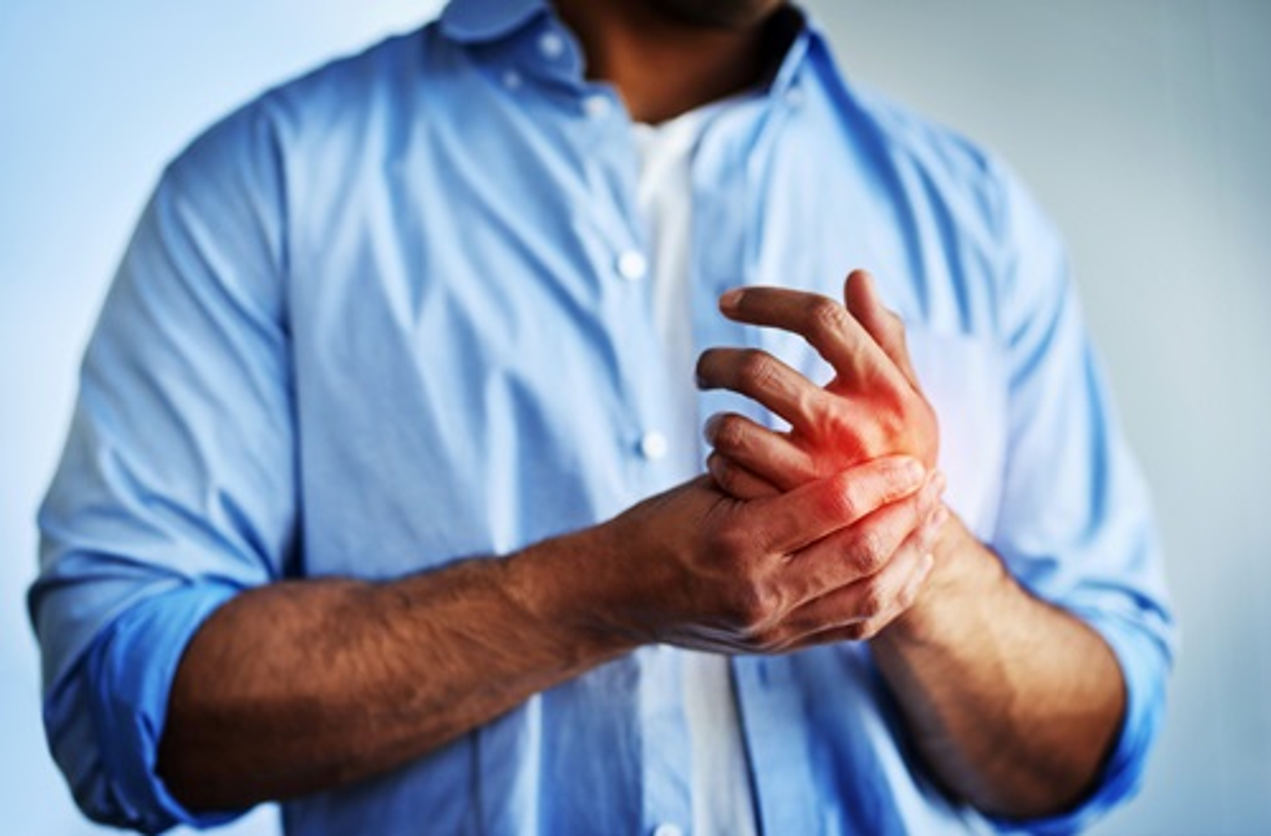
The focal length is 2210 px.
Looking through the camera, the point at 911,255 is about 119.8 centimetres away.
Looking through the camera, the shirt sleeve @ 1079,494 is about 121.5 centimetres away.
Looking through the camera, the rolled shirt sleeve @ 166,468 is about 110.2 centimetres away.
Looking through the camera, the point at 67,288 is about 136.5 centimetres away.
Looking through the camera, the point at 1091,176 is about 157.4 centimetres away.
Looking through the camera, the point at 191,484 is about 110.1 centimetres away.
